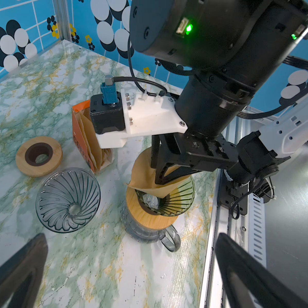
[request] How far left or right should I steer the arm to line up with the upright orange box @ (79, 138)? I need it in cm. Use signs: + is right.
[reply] -11.2
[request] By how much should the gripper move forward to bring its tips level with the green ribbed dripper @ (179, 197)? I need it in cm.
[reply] 14.7
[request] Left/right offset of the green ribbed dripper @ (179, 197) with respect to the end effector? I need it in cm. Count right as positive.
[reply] 8.1
